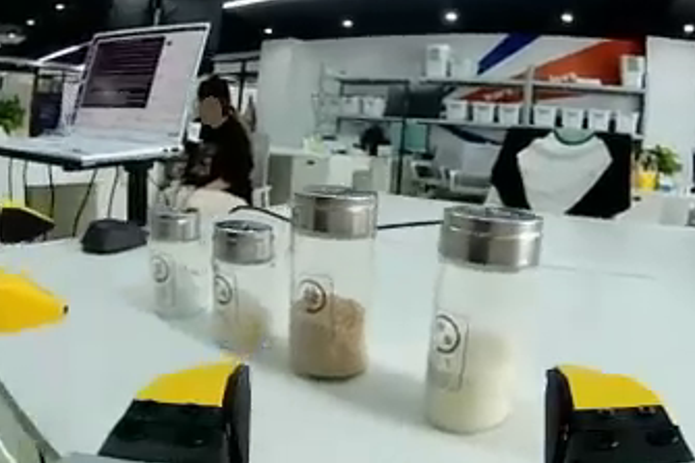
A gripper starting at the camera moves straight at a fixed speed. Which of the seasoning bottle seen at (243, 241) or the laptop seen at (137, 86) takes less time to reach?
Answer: the seasoning bottle
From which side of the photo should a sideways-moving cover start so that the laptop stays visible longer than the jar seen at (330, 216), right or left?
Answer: right
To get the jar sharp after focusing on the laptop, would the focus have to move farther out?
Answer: no
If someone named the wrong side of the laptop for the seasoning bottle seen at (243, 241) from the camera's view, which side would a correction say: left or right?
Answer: right
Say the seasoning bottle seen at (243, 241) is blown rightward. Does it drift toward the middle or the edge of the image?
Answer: the middle
